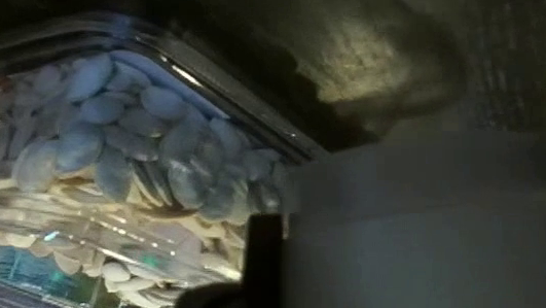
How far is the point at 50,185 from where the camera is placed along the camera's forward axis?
0.766 feet

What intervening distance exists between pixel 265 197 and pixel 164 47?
0.244 ft

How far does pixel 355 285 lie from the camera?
117mm

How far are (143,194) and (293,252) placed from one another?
0.121 metres

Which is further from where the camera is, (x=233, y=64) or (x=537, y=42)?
(x=233, y=64)

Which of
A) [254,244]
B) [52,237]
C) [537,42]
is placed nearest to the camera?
[254,244]

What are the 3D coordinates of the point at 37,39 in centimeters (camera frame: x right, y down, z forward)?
(-7.8, -3.8, 25.3)

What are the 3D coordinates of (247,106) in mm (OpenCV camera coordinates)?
(-9, -17, 265)

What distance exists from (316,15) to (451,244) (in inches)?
4.32

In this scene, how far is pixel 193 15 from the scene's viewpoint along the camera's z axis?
0.736 feet

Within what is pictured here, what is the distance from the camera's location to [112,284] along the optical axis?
0.336m

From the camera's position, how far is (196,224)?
26.3 centimetres

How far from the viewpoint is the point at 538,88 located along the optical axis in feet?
0.712

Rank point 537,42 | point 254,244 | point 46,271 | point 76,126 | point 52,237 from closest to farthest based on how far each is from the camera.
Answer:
1. point 254,244
2. point 537,42
3. point 76,126
4. point 52,237
5. point 46,271

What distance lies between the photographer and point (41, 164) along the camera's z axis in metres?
0.231

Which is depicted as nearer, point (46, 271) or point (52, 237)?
point (52, 237)

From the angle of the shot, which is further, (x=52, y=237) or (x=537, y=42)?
(x=52, y=237)

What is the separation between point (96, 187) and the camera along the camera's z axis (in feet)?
0.771

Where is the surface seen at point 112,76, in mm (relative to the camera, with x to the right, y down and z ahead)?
(-52, -25, 250)

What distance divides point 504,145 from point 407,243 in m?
0.024

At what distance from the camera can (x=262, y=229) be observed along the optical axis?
0.495 feet

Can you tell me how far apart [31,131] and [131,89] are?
0.113ft

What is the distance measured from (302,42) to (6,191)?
105 mm
